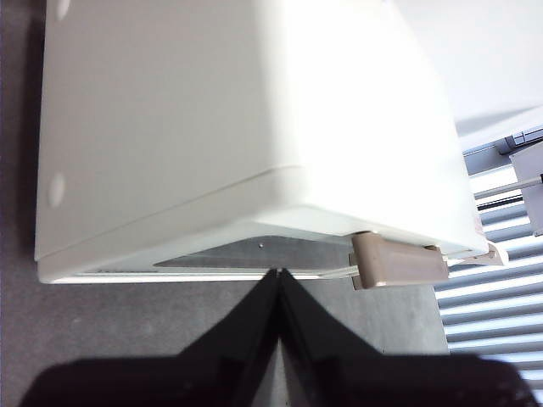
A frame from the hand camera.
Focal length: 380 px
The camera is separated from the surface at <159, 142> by 16 cm.
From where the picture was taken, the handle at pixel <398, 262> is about 21 cm away.
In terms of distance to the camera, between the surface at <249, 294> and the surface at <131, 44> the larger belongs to the surface at <131, 44>.
